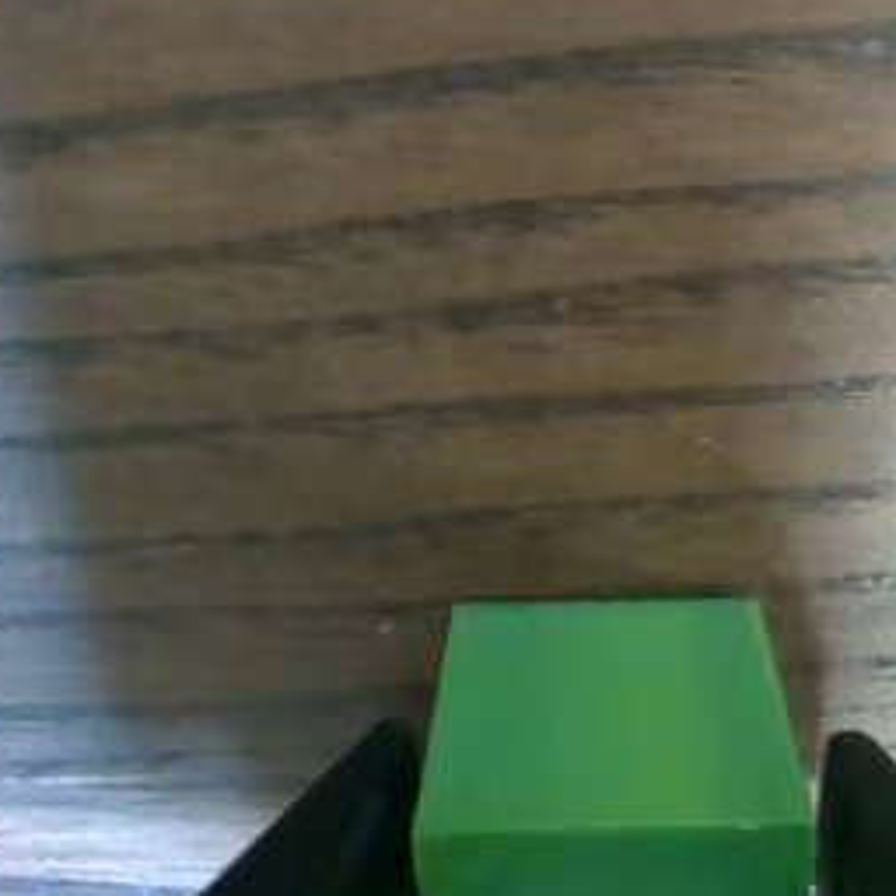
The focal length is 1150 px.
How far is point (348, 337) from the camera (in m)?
0.091
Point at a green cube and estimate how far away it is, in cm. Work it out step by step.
Pixel: (614, 810)
Edge pixels: (418, 826), (810, 826)
Size in pixels = 810 - 418 = 392 px
Physical size ≈ 2.5 cm
Distance = focal length × physical size / size in pixels = 1150 × 2.5 / 392 = 7.3 cm
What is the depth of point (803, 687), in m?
0.105
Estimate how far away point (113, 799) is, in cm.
10.7
